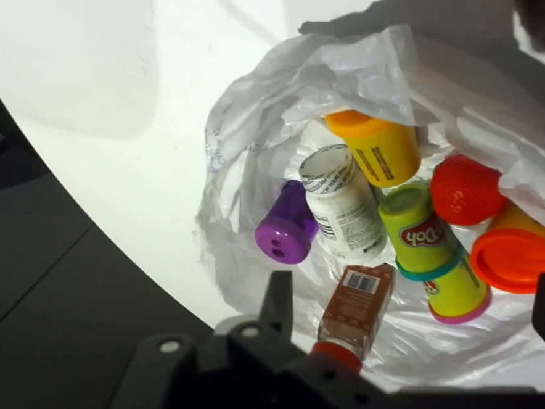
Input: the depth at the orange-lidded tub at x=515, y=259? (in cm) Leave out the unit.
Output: 26.7
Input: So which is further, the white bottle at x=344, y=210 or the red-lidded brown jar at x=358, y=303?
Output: red-lidded brown jar
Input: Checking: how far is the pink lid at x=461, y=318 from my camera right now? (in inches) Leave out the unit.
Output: 13.4
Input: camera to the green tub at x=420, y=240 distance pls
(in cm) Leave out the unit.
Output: 30.1
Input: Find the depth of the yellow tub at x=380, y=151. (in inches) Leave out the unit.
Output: 10.1
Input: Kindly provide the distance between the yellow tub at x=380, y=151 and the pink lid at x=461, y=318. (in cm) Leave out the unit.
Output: 15.6
